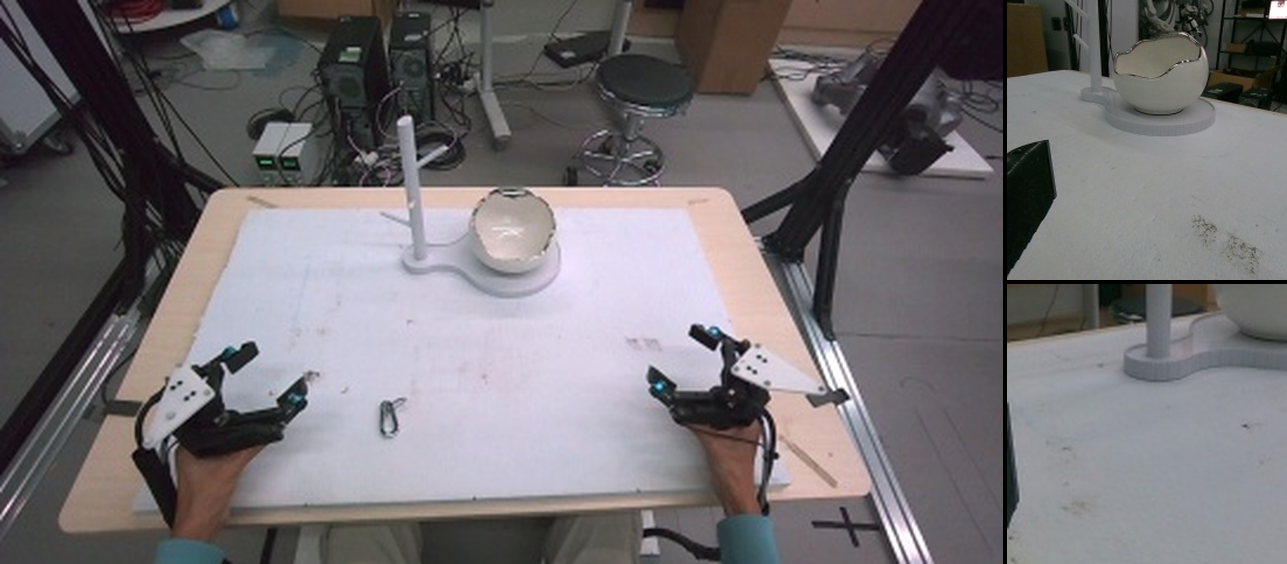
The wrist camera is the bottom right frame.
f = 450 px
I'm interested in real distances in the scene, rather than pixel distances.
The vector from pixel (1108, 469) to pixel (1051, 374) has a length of 5.8 inches.
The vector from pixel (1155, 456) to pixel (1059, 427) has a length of 2.6 inches.
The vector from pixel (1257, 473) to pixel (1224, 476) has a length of 0.7 inches.
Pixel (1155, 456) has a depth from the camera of 9.9 inches.
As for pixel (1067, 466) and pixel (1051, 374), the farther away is pixel (1051, 374).
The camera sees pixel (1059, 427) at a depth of 10.9 inches.
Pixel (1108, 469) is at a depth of 9.4 inches.
